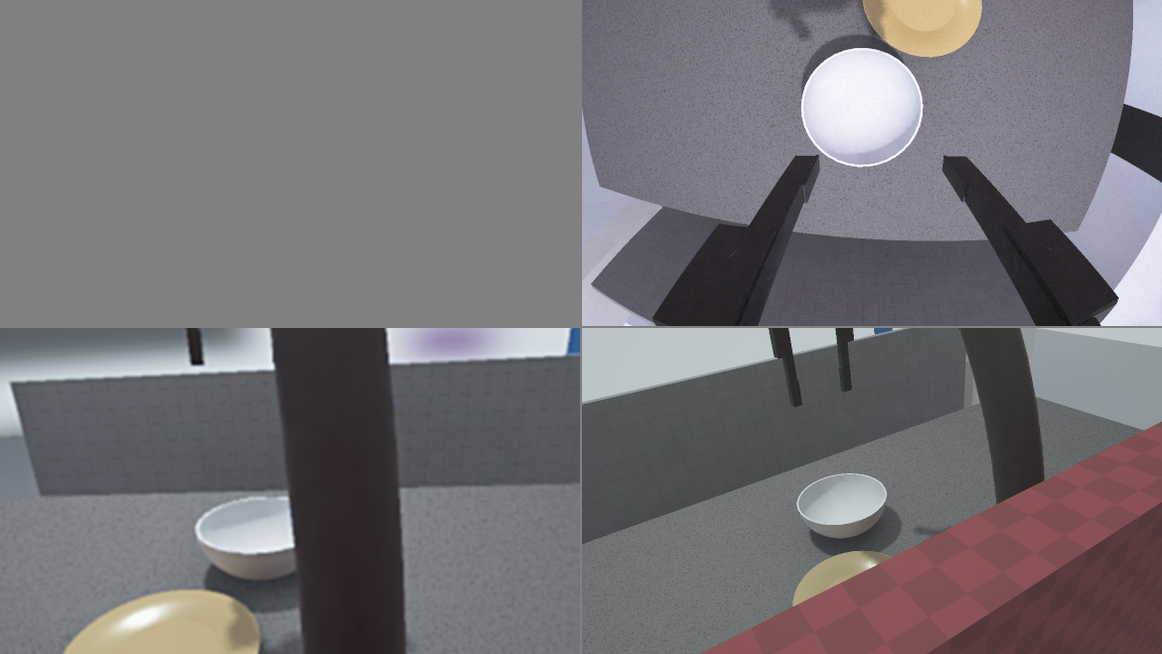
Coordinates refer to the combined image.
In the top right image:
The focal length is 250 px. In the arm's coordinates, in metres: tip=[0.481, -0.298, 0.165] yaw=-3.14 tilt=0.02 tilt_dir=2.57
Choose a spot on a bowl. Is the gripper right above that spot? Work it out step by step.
Bowl: pixel (862, 107)
Where the gripper would land: (868, 97)
Offset right in the image ≈ -0.010 m
Offset up in the image ≈ -0.016 m
Image right, in the arm's axes = (cos(yaw), sin(yaw)) = (cos(-3.14), sin(-3.14)) = (-1.000, -0.002)
Image up, in the arm's axes = (-sin(yaw), cos(yaw)) = (0.002, -1.000)
Move = offset right × image right + offset up × image up = -0.010 × (-1.000, -0.002) + (-0.016) × (0.002, -1.000) = (0.010, 0.016) m
Goal = tip + move = (0.481, -0.298) + (0.010, 0.016) = (0.491, -0.282) m
Length of the move = √(0.010² + 0.016²) = 0.019 m
Lined up (within 0.02 m)? 0.019 < 0.02, so yes
